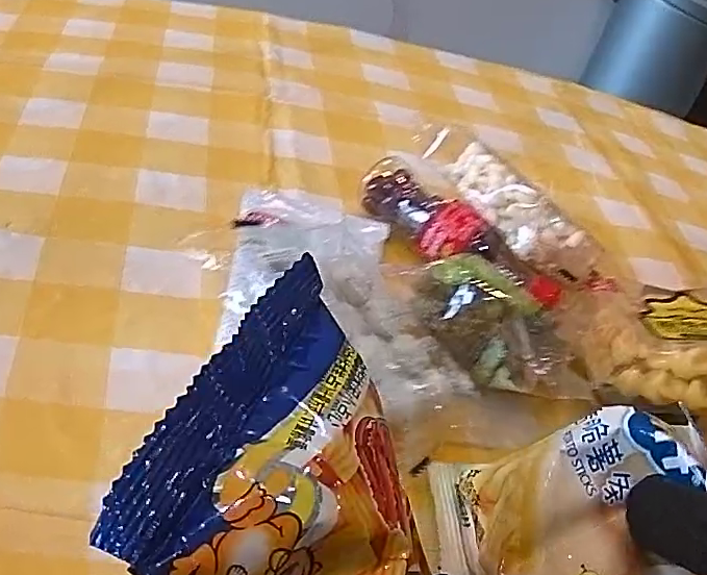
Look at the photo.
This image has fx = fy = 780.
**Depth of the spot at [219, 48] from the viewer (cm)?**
45.2 centimeters.

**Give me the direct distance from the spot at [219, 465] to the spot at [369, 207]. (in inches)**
9.5 inches.

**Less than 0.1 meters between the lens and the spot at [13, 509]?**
No.

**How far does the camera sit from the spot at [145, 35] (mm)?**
442 millimeters.

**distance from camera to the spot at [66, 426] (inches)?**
8.7 inches.

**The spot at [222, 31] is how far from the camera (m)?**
0.473 meters.

